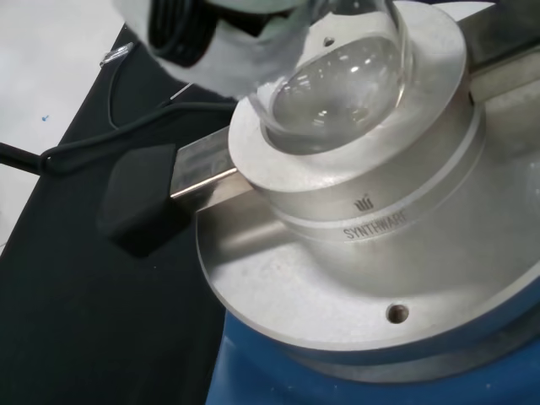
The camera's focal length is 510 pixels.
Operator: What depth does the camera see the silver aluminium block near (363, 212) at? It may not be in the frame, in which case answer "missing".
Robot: 145 millimeters.
